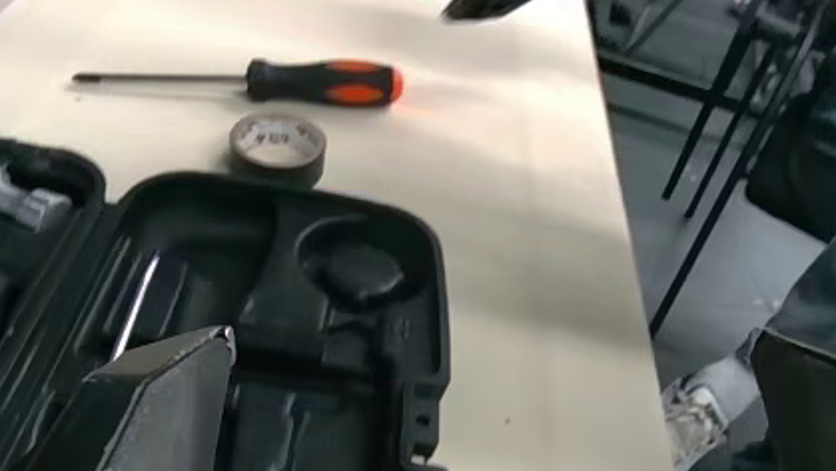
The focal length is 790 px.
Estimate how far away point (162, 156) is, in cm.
38.2
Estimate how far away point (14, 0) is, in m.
0.463
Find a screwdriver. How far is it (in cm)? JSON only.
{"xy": [326, 82], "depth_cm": 44.7}
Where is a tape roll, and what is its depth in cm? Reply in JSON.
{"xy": [278, 148], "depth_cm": 39.7}
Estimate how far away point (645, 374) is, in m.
0.354
